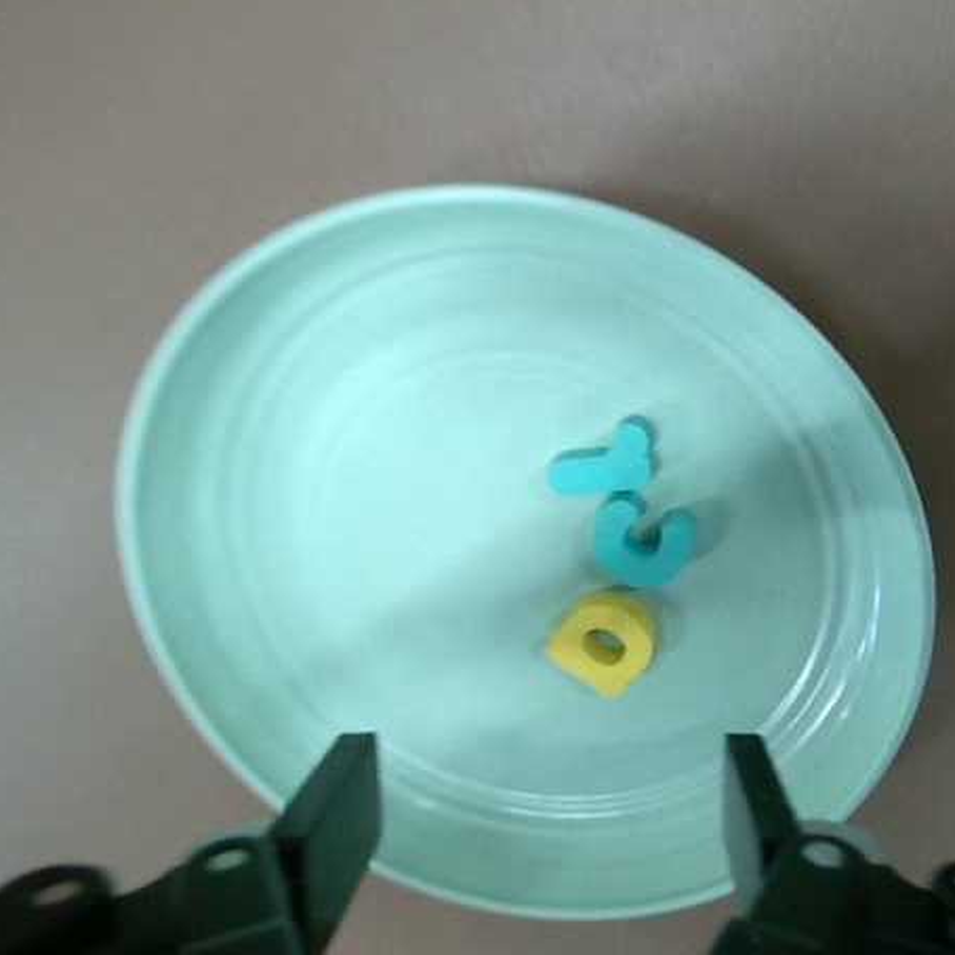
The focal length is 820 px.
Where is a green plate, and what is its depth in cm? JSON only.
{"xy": [354, 554], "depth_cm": 21.7}
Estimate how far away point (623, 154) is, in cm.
17.9
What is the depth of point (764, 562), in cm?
19.9
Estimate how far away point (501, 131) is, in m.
0.18
